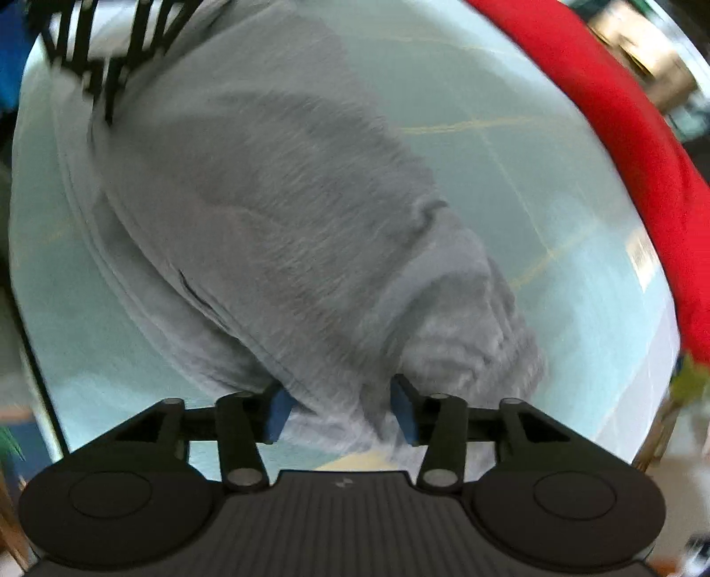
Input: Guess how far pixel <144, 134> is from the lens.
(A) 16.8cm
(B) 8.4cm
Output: A
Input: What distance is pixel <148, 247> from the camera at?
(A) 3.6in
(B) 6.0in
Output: B
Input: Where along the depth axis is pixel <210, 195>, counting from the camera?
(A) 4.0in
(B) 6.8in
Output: B
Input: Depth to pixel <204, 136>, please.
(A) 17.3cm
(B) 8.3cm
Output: A
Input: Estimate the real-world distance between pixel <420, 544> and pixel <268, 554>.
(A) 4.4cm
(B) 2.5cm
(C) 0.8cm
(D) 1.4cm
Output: B
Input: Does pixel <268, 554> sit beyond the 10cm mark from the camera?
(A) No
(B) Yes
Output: A
